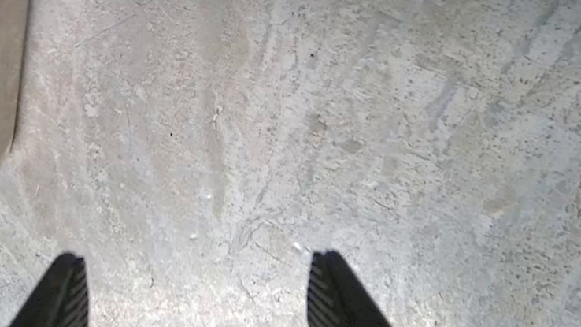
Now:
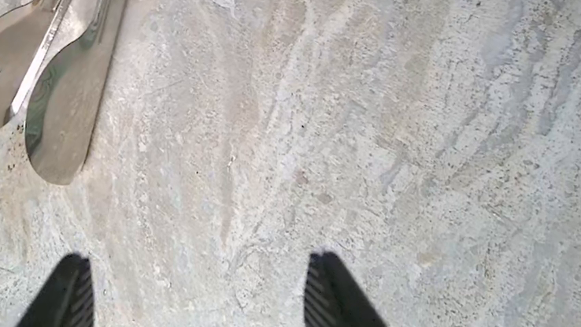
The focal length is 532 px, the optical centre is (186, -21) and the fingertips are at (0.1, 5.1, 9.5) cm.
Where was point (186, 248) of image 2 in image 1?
[169, 233]
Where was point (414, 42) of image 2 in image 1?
out of view
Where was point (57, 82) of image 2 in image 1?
out of view
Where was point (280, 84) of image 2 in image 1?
[275, 1]
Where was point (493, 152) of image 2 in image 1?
out of view
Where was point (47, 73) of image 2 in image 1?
out of view
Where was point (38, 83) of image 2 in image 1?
out of view
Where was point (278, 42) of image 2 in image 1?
out of view
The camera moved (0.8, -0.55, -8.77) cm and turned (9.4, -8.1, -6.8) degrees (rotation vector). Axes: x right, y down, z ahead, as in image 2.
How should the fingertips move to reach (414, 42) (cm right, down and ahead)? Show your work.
Match in image 1: out of view, so can't triangulate
Depth: about 24.9 cm
Right of the camera: about 10.7 cm
Down from the camera: about 2.7 cm
From the fingertips = (right, down, depth) - fingertips = (10.7, 2.7, 24.9) - (0.1, 5.1, 9.5) = (10.6, -2.4, 15.4) cm
Would closing now pinch that exact spot? no
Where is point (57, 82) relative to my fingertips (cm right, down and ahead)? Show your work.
Match in image 1: out of view, so can't triangulate
Depth: about 32.1 cm
Right of the camera: about -7.8 cm
Down from the camera: about 5.8 cm
From the fingertips = (right, down, depth) - fingertips = (-7.8, 5.8, 32.1) - (0.1, 5.1, 9.5) = (-7.9, 0.7, 22.6) cm
Would closing now pinch that exact spot? no
